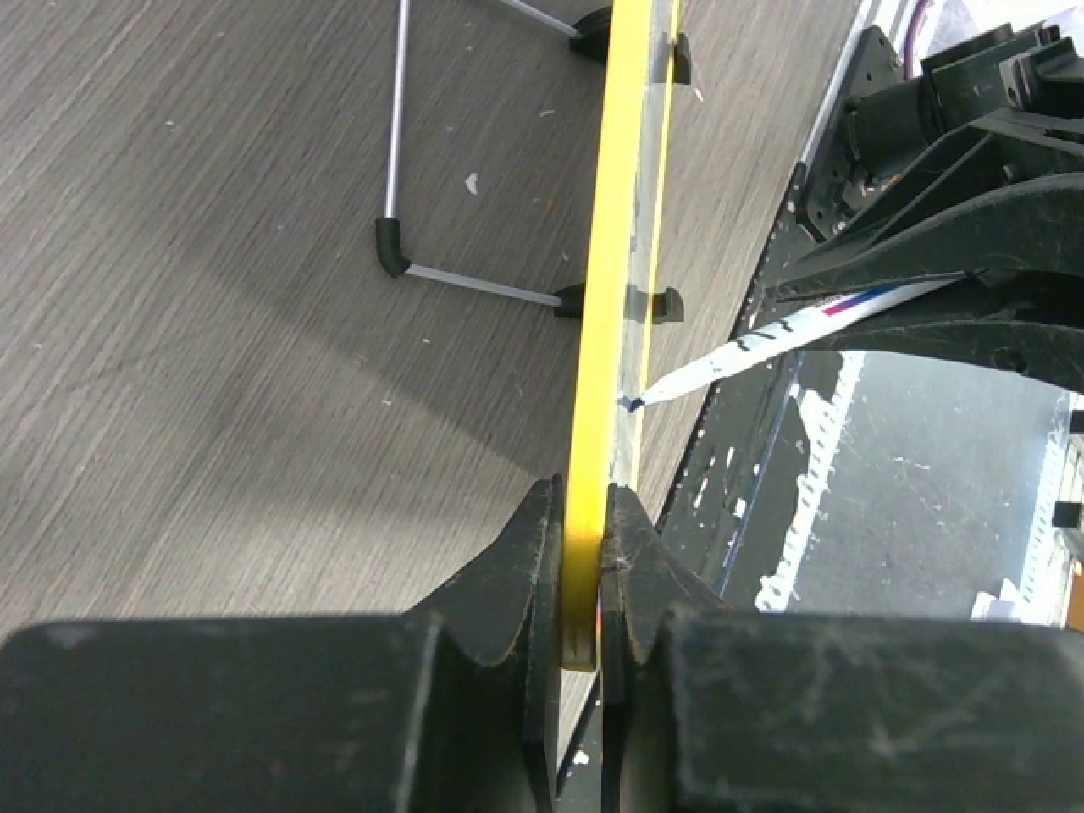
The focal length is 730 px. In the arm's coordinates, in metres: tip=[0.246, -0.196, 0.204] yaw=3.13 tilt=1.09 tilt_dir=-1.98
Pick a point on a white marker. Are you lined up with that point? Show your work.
White marker: at (818, 320)
Going straight down, the gripper lands at: (305, 485)
Error right in the image ≈ 0.099 m
Error up in the image ≈ 0.050 m
Image right, in the arm's axes = (cos(yaw), sin(yaw)) = (cos(3.13), sin(3.13)) = (-1.000, 0.012)
Image up, in the arm's axes = (-sin(yaw), cos(yaw)) = (-0.012, -1.000)
Move = error right * image right + error up * image up = 0.099 * (-1.000, 0.012) + 0.050 * (-0.012, -1.000) = (-0.100, -0.049) m
New position = tip + move = (0.246, -0.196) + (-0.100, -0.049) = (0.146, -0.245) m
Length of the move = sqrt((-0.100)^2 + (-0.049)^2) = 0.111 m
Lined up (within 0.02 m)? 0.111 >= 0.02, so no
